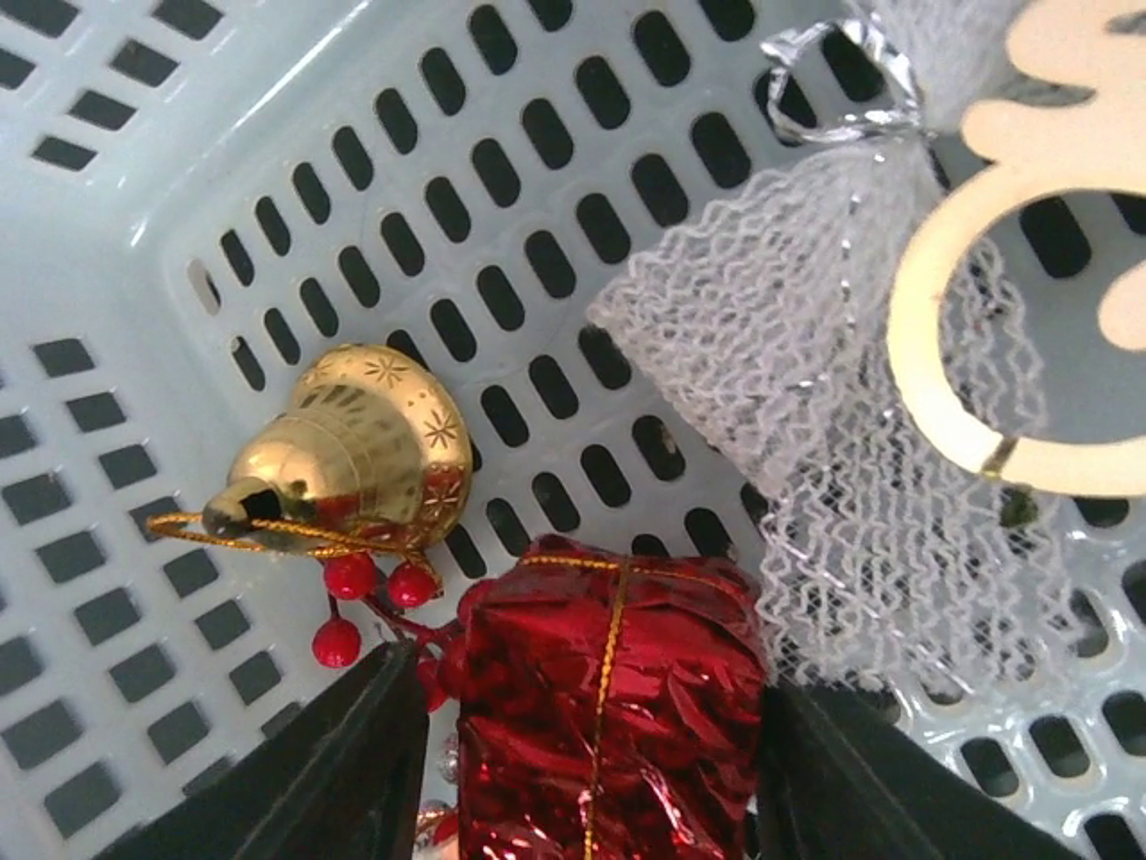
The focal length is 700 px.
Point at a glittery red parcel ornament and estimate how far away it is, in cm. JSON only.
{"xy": [615, 681], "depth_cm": 8.3}
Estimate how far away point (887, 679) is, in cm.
10.1
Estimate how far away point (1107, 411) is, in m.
0.08
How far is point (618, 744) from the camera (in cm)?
8.3
